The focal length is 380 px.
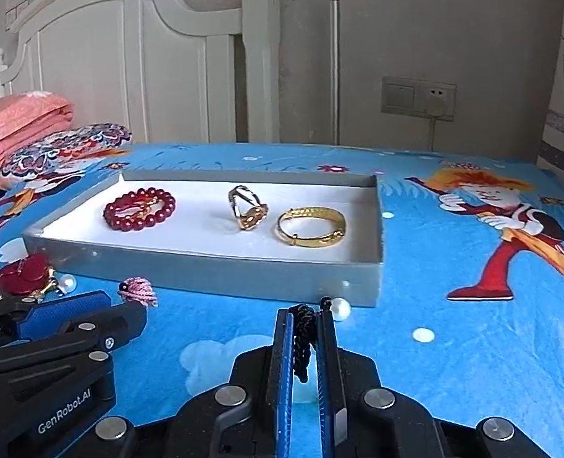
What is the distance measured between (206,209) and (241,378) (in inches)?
11.79

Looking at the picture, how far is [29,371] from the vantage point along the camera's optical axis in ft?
0.308

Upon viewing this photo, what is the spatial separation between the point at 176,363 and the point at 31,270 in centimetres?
15.1

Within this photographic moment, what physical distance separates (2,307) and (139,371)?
83mm

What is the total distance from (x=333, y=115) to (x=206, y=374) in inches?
29.34

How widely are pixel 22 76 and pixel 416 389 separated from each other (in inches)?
73.10

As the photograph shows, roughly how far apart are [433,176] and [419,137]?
1.428 ft

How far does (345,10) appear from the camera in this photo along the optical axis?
0.801m

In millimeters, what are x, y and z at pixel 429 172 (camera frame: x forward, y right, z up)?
(485, 198, 77)

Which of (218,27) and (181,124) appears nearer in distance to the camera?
(218,27)

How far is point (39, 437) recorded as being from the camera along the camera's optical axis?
7.2cm

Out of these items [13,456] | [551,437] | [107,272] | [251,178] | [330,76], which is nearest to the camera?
[13,456]

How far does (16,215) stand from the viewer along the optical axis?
0.400 metres

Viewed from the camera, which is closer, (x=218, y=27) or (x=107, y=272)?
(x=107, y=272)

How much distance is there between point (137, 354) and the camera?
200 mm

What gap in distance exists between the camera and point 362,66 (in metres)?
0.841

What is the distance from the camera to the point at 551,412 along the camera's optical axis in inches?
5.47

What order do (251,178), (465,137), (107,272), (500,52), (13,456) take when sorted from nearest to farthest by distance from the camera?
(13,456) < (107,272) < (251,178) < (500,52) < (465,137)

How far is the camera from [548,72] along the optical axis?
25.81 inches

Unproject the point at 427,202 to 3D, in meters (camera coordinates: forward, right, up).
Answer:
(0.391, 0.157, 0.029)

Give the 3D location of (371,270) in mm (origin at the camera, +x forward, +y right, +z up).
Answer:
(219, 52, -24)

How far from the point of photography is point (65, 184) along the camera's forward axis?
1.605 ft

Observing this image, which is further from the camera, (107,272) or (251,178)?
(251,178)
